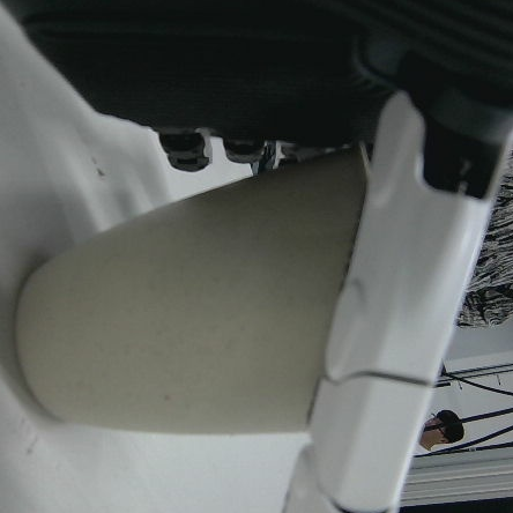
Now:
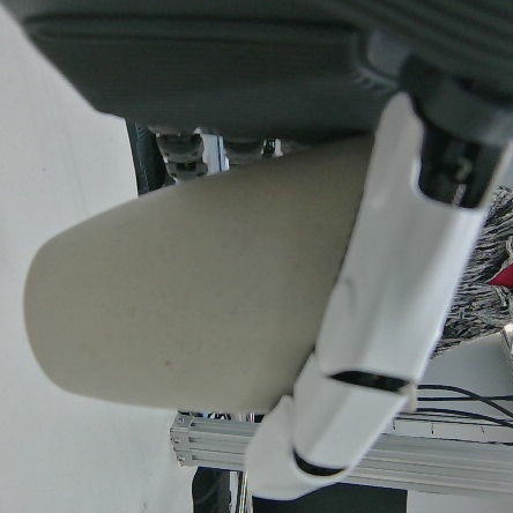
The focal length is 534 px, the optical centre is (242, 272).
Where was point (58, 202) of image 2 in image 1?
hidden
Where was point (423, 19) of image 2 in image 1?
on the gripper
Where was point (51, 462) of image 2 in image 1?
out of view
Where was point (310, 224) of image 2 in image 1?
moved
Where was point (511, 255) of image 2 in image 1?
out of view
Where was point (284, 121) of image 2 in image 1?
on the gripper
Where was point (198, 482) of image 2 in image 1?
out of view
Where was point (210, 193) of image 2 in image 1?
moved
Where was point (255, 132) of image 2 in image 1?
on the gripper
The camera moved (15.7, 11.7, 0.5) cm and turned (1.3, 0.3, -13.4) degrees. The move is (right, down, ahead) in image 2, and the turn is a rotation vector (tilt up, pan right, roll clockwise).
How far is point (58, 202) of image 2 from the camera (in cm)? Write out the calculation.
Same point in image 1: hidden, so can't triangulate
Depth ≈ 44.7 cm
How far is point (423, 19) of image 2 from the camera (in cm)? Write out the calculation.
Same point in image 1: it moves with the camera, so can't triangulate
Depth ≈ 6.5 cm
